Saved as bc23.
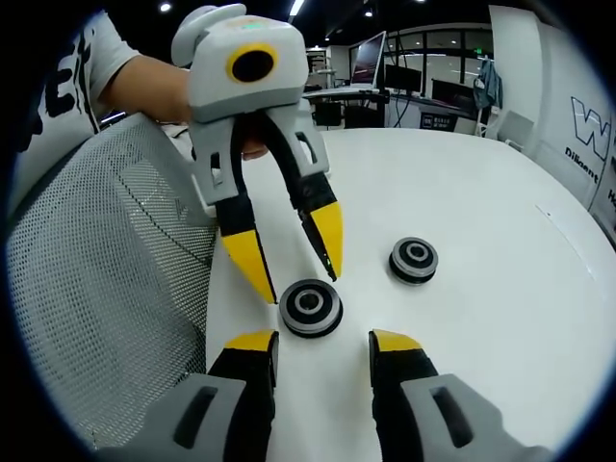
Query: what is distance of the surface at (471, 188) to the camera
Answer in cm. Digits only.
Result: 26.7
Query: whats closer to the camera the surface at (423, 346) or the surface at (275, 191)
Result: surface at (423, 346)
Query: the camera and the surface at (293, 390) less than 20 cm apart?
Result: yes
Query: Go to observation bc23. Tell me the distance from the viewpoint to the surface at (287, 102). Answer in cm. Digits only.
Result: 11.5
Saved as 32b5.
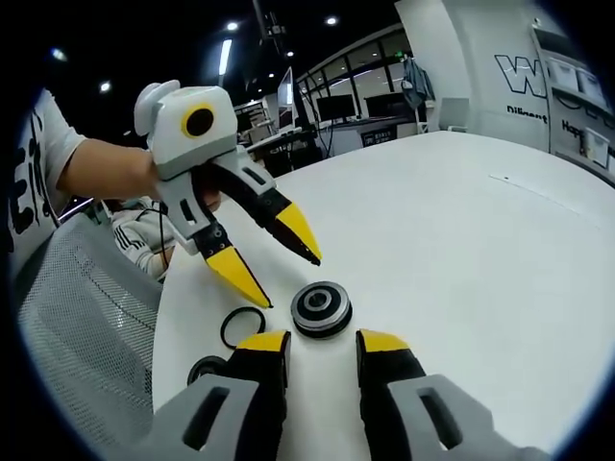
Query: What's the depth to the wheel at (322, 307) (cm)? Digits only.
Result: 12.8
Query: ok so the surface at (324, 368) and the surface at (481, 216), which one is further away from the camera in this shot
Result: surface at (481, 216)
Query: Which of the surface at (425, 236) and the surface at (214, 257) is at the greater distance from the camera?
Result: surface at (425, 236)
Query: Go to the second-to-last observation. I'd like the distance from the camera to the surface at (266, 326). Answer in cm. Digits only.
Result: 13.7
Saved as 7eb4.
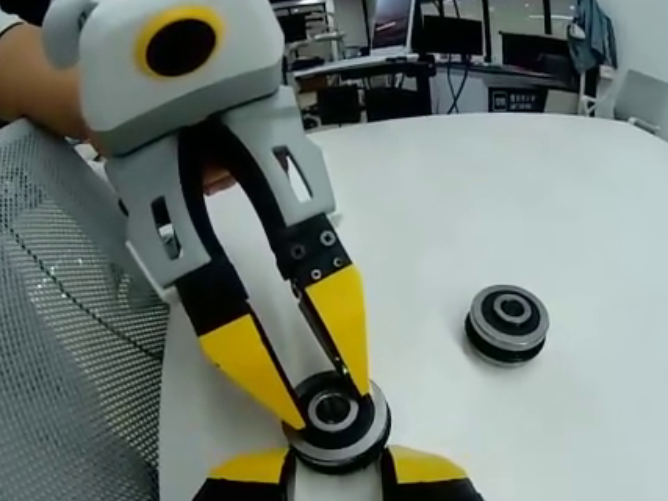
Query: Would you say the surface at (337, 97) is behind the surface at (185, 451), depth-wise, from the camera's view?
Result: yes
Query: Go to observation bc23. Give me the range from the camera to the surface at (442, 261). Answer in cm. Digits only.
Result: 16.7
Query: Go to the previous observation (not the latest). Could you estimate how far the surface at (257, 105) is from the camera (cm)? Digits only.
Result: 397.8
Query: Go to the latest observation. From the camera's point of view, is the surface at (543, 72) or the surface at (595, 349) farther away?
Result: surface at (543, 72)
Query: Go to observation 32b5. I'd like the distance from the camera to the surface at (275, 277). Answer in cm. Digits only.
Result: 19.8
